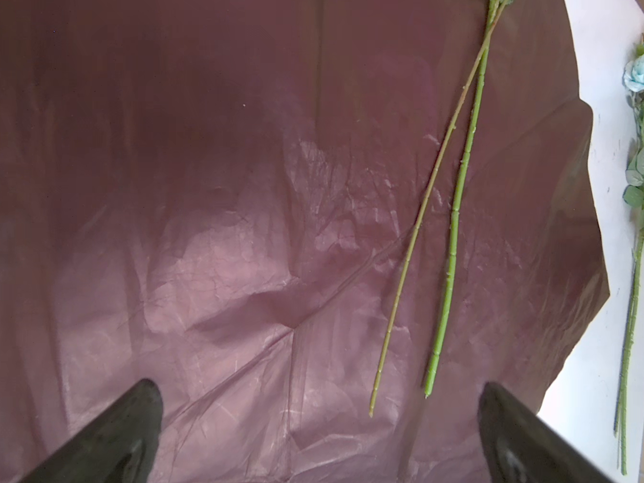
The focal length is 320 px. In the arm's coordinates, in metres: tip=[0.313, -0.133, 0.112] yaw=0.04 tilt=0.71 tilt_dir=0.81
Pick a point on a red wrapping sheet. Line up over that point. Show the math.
Red wrapping sheet: at (157, 117)
Spot straight below the gripper: (223, 318)
Error right in the image: about -0.033 m
Error up in the image: about 0.099 m
Image right, in the arm's axes = (cos(yaw), sin(yaw)) = (cos(0.04), sin(0.04)) = (0.999, 0.040)
Image up, in the arm's axes = (-sin(yaw), cos(yaw)) = (-0.040, 0.999)
Move = error right * image right + error up * image up = -0.033 * (0.999, 0.040) + 0.099 * (-0.040, 0.999) = (-0.037, 0.098) m
New position = tip + move = (0.313, -0.133) + (-0.037, 0.098) = (0.276, -0.035) m
Length of the move = sqrt((-0.037)^2 + 0.098^2) = 0.105 m
Lined up already (within 0.02 m)? 0.105 >= 0.02, so no
